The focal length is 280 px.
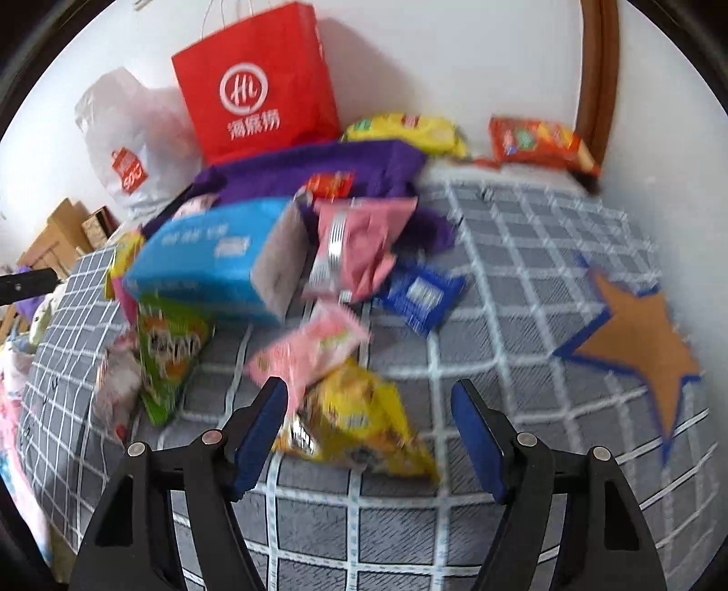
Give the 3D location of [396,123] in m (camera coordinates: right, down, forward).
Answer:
(0.043, -0.284, 0.361)

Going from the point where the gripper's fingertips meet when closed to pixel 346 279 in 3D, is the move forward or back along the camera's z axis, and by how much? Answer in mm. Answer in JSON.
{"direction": "forward", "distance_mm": 46}

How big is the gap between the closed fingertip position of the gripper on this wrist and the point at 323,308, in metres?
0.07

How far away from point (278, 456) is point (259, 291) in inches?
3.84

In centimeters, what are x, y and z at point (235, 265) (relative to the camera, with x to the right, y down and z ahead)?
(-8.2, -2.7, 15.8)

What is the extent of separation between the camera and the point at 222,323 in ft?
0.65

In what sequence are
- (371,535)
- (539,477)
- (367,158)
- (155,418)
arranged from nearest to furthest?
(539,477) → (371,535) → (155,418) → (367,158)

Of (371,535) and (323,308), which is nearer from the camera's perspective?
(371,535)

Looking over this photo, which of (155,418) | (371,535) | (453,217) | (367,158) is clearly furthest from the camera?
(367,158)

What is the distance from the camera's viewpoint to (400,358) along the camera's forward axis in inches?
6.64

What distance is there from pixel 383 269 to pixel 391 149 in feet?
0.81

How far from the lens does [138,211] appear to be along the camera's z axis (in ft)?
1.34

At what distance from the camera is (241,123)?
1.097ft

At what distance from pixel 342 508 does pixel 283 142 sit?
445mm

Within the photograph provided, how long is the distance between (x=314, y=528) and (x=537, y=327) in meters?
0.18

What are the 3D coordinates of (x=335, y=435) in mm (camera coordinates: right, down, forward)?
(-15, 56, 115)

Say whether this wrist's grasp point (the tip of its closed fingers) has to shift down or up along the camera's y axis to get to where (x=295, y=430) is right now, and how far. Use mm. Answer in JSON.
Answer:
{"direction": "down", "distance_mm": 23}

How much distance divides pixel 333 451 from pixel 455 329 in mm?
106

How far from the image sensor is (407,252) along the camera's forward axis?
22.7cm

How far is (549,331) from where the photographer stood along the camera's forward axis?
162mm

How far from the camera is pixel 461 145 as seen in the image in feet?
1.14

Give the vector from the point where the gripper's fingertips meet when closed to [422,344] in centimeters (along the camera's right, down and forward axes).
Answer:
(3.2, -1.4, 4.3)

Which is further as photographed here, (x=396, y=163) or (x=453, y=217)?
(x=396, y=163)

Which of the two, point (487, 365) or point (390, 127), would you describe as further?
point (390, 127)

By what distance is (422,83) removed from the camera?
1.161 feet

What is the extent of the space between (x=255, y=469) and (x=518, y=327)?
0.17 metres

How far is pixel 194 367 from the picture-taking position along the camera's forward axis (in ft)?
0.58
